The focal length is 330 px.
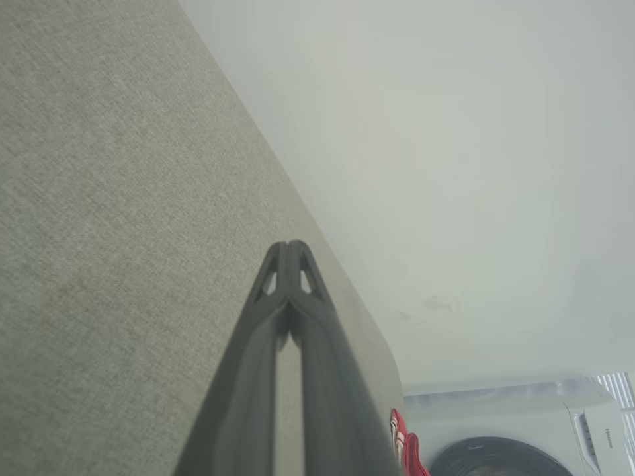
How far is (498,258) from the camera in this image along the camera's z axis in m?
0.777

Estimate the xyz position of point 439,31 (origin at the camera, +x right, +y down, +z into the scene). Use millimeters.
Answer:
(189, -321, 492)

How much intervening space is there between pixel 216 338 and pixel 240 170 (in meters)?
0.163

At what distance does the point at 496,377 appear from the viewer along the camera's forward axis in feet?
3.614

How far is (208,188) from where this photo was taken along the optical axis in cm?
25.2

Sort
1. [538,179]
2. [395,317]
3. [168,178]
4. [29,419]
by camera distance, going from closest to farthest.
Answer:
[29,419], [168,178], [538,179], [395,317]

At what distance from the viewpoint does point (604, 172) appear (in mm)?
626

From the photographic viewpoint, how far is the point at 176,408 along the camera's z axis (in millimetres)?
177

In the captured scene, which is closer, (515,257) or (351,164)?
(351,164)

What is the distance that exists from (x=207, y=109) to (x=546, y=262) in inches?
32.39

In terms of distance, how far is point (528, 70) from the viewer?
0.519 metres

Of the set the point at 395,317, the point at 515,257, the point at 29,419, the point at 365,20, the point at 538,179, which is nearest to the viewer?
the point at 29,419

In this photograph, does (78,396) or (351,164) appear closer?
(78,396)

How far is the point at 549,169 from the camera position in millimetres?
629

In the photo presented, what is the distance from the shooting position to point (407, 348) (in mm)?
1030

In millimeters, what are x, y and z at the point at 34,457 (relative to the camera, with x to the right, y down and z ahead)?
(-110, 86, 117)

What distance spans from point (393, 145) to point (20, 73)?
0.562 m

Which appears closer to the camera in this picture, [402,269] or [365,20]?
[365,20]

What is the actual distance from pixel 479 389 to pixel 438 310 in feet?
1.608

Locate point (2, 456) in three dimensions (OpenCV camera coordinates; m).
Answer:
(-0.115, 0.081, 0.109)

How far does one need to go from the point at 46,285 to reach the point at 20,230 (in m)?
0.026

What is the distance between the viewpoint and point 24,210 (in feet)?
0.431

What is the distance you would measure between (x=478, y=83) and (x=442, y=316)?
61.8 centimetres
